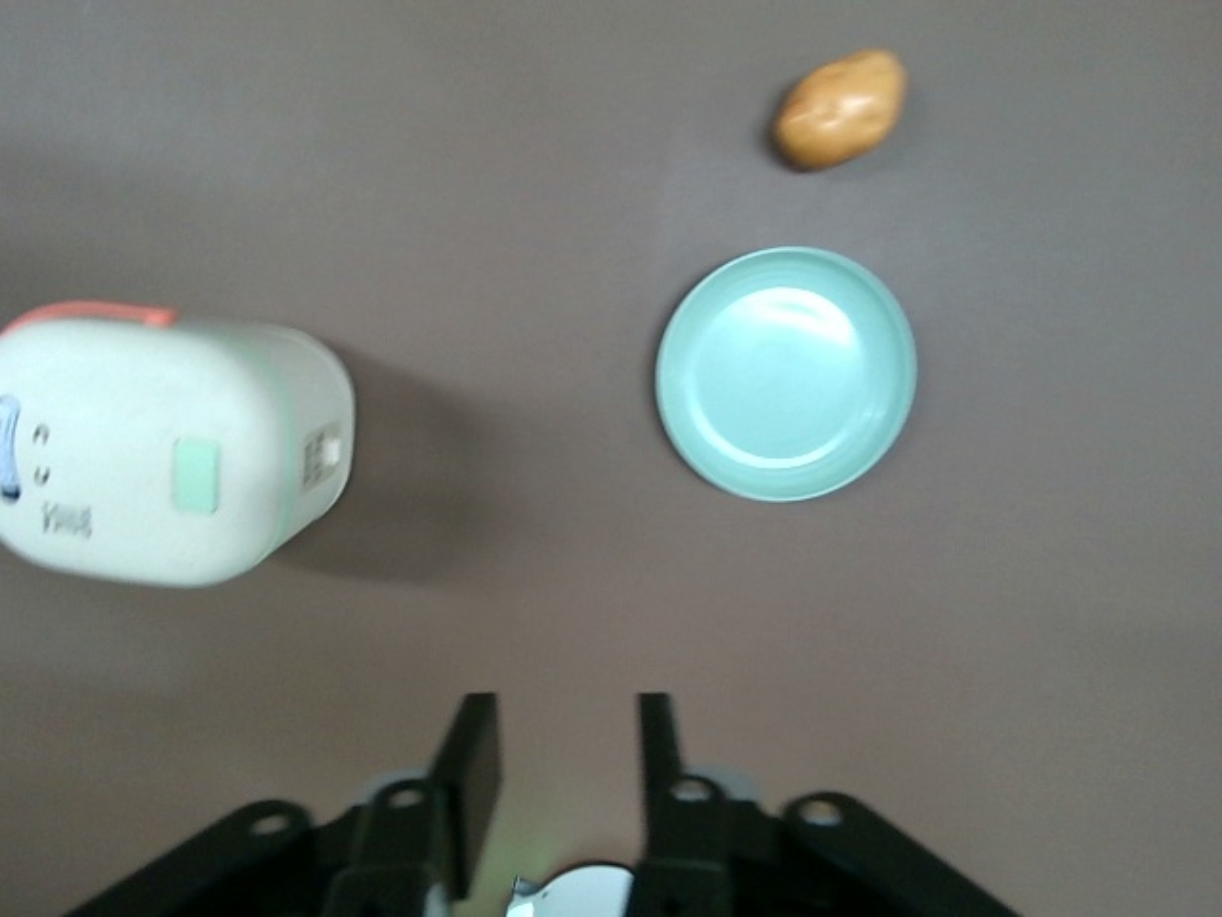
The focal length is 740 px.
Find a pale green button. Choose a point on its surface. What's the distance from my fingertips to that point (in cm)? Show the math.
Where the fingertips would meet: at (573, 712), depth ≈ 15.5 cm
Pale green button: at (197, 457), depth ≈ 43.2 cm
Ahead = object depth - fingertip depth = 43.2 - 15.5 = 27.7 cm
Right of the fingertips ≈ -24.0 cm
Down from the fingertips ≈ -5.5 cm
Total distance = sqrt(ahead^2 + right^2 + down^2) = sqrt(27.7^2 + (-24.0)^2 + (-5.5)^2) = 37.1 cm
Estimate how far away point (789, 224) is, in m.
0.570
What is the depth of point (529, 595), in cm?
63.5
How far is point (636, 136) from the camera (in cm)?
56.0
